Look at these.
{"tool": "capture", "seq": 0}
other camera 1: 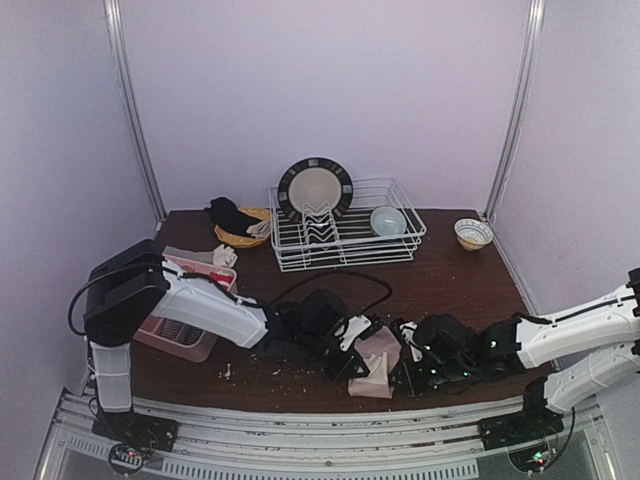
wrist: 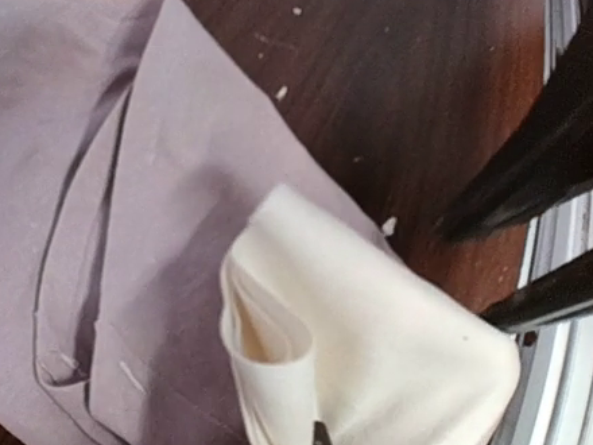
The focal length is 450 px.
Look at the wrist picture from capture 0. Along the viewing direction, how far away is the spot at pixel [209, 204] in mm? Roughly 115mm
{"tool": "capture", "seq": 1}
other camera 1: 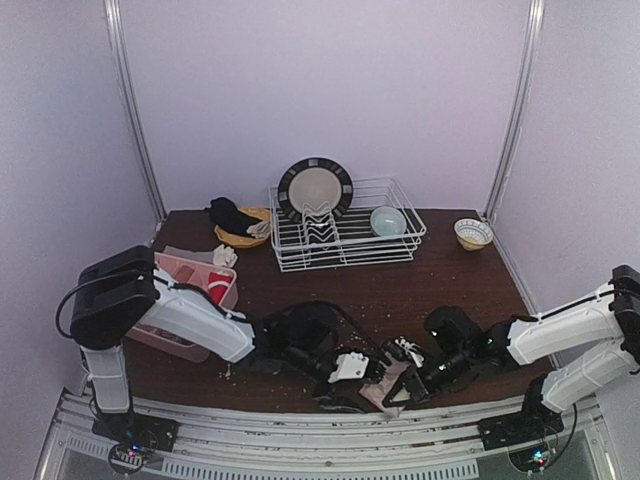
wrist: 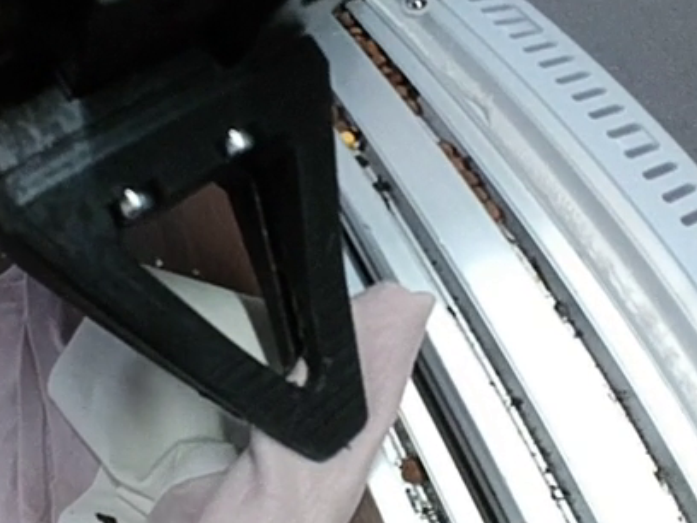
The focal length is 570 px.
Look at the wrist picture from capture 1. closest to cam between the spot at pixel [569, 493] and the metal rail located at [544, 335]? The spot at pixel [569, 493]
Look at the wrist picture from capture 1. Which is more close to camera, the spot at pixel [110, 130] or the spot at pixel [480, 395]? The spot at pixel [110, 130]
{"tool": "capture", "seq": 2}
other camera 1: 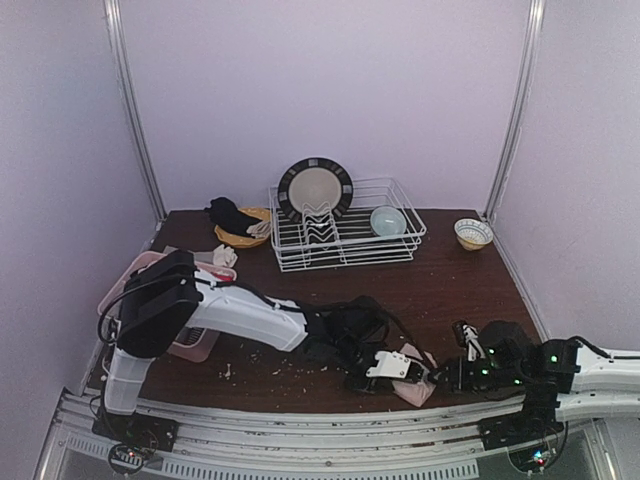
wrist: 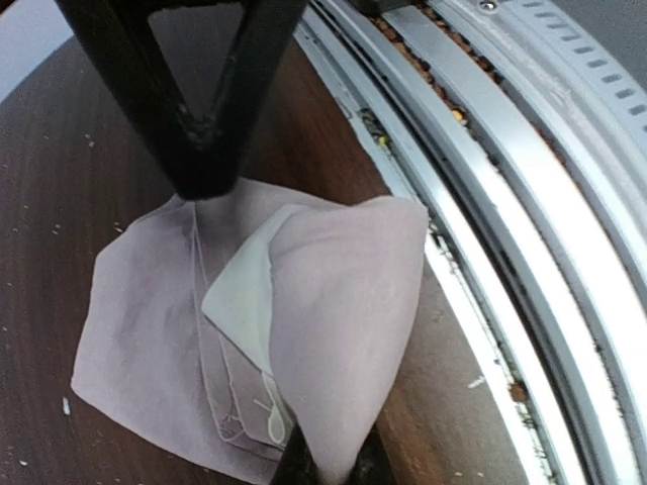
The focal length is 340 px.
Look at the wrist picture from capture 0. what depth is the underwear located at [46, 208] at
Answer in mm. Roughly 96mm
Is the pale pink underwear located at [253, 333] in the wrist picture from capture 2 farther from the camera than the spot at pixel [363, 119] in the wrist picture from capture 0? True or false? False
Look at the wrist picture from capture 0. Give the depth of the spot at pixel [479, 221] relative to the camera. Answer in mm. Roughly 101mm
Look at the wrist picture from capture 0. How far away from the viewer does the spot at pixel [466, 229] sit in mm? Roughly 103mm
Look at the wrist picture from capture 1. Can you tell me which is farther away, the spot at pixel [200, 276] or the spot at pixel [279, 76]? The spot at pixel [200, 276]
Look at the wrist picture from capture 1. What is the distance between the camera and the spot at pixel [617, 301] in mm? Roughly 165mm
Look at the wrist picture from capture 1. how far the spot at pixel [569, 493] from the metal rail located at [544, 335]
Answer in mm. Roughly 47mm
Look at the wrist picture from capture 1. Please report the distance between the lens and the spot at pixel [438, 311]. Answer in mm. Roughly 170mm
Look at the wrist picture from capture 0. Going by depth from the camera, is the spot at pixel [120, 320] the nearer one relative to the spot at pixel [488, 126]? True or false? True
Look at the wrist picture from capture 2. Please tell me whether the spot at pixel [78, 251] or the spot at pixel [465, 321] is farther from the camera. The spot at pixel [78, 251]
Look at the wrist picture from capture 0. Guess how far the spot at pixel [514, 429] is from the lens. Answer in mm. Roughly 161mm
